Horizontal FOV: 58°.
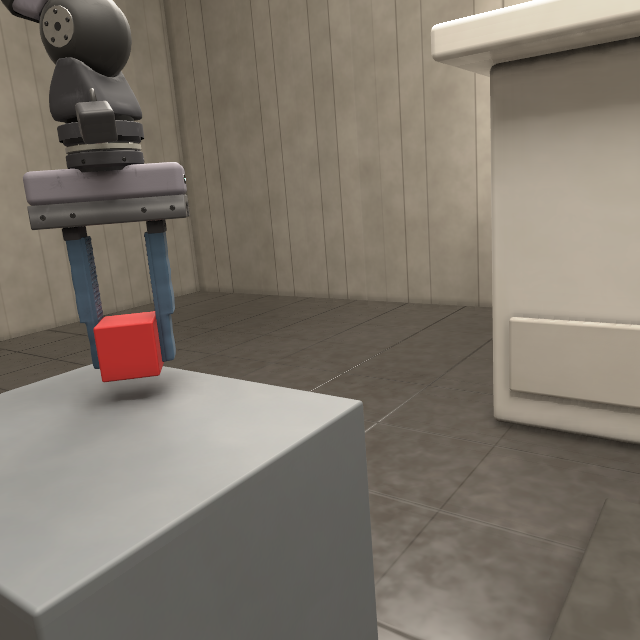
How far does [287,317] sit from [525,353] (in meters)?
1.577

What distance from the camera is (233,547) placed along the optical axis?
1.169ft

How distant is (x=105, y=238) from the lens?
3.157 meters

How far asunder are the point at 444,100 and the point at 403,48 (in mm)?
312

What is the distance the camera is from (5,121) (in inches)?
105.91

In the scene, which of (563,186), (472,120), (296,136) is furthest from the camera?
(296,136)

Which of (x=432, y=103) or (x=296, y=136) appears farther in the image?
(x=296, y=136)

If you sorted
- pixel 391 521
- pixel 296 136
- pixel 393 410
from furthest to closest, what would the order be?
pixel 296 136 > pixel 393 410 > pixel 391 521

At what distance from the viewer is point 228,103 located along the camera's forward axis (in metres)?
3.250

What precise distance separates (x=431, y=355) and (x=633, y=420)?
81.8 centimetres

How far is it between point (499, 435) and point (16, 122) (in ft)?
8.558

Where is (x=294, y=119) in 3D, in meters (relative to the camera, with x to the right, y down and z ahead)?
(-0.133, -1.047, 3.018)

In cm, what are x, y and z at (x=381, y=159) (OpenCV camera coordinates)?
(29.6, -77.3, 278.1)

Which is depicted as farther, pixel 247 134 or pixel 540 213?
pixel 247 134

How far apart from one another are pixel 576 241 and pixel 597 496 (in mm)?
512

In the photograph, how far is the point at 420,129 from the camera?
2.634m

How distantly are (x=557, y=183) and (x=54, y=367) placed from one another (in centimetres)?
187.8

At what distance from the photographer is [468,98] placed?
8.132 feet

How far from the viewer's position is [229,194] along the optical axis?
11.159 ft

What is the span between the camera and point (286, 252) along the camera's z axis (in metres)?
3.251

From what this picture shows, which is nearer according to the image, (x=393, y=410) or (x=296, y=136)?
(x=393, y=410)

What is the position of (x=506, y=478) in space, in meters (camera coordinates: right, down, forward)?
(0.371, 0.316, 1.150)

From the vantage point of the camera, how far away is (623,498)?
104.9cm
